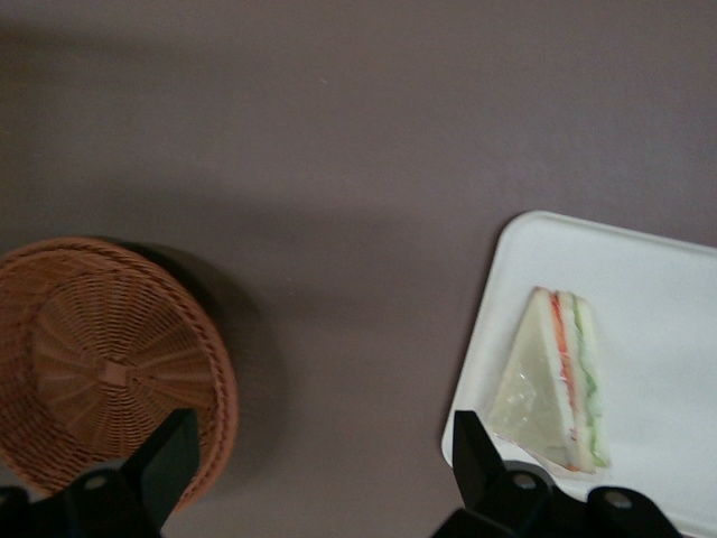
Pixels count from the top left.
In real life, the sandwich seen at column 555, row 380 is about 147 mm long.
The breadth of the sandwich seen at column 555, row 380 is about 88 mm.
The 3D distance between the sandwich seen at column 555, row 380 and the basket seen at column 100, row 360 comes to 446 mm.
